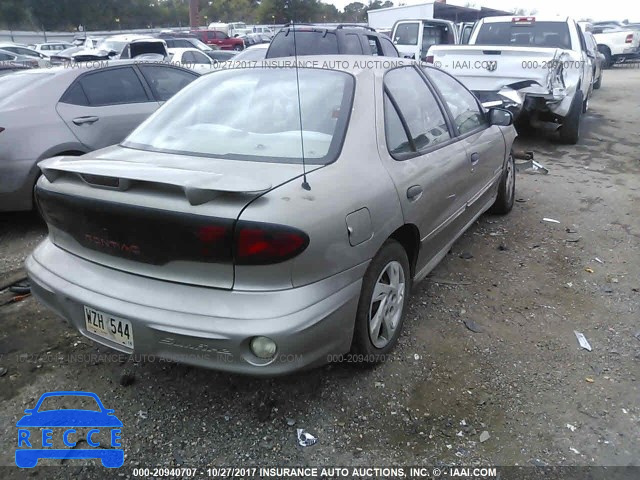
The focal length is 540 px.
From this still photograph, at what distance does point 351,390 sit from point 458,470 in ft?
2.20

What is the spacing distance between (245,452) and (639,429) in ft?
5.98

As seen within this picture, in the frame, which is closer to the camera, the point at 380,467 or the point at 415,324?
the point at 380,467

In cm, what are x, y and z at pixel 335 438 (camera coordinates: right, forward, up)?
(7, 248, -90)

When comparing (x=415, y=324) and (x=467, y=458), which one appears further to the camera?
(x=415, y=324)

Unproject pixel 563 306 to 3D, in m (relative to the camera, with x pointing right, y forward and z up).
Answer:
(1.64, 3.67, -0.45)

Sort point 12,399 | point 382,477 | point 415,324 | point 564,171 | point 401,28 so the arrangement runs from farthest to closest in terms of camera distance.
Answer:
1. point 401,28
2. point 564,171
3. point 415,324
4. point 12,399
5. point 382,477

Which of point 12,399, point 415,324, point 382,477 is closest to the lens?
point 382,477

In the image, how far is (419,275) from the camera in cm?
330

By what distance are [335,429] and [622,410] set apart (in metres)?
1.41

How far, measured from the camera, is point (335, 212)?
2.34 meters

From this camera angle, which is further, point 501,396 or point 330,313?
point 501,396

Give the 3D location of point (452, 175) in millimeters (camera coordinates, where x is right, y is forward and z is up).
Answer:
(847, 3480, 412)

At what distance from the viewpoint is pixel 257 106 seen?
303 cm

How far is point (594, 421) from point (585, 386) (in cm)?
28

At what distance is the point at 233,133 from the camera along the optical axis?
2.88m

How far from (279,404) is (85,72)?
13.7 ft

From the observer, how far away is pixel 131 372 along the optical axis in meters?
2.94

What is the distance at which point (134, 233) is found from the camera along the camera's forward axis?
2303mm

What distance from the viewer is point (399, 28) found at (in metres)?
15.1

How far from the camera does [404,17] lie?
22.5 metres

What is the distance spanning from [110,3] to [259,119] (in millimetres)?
61459

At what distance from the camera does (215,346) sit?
219cm
